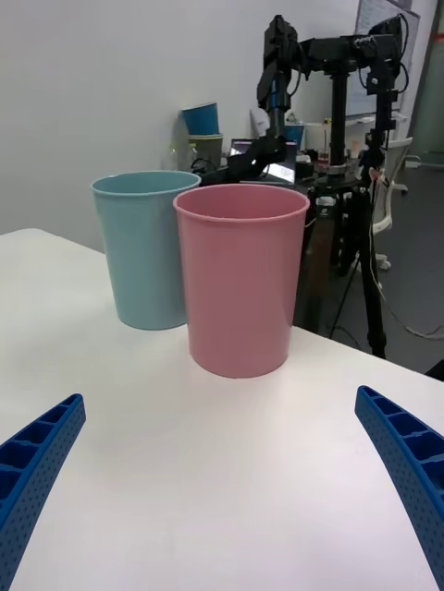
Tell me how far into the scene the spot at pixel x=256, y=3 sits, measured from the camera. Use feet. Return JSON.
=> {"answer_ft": 7.3}
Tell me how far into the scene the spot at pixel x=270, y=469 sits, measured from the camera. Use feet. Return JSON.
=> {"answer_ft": 1.2}
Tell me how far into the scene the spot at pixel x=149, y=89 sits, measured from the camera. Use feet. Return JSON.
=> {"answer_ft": 5.9}
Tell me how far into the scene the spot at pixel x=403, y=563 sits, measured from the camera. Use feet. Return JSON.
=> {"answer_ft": 1.0}
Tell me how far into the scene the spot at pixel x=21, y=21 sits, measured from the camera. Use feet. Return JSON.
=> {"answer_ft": 4.3}
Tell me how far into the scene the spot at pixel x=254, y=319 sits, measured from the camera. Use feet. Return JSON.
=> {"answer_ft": 1.5}
